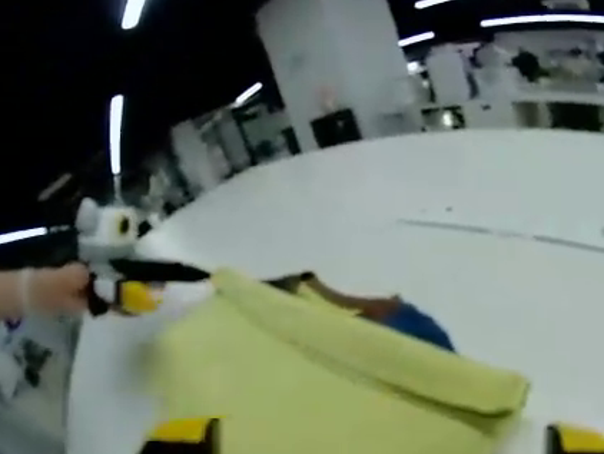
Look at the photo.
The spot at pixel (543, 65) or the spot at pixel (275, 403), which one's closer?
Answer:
The spot at pixel (275, 403).
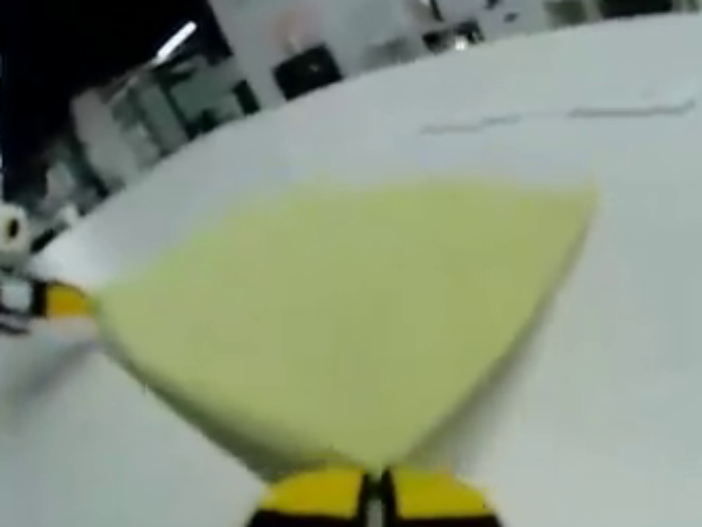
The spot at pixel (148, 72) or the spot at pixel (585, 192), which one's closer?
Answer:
The spot at pixel (585, 192).
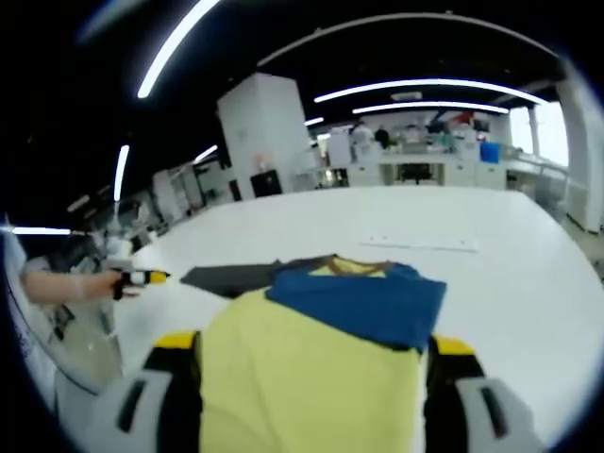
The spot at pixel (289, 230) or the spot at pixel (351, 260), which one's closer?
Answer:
The spot at pixel (351, 260).
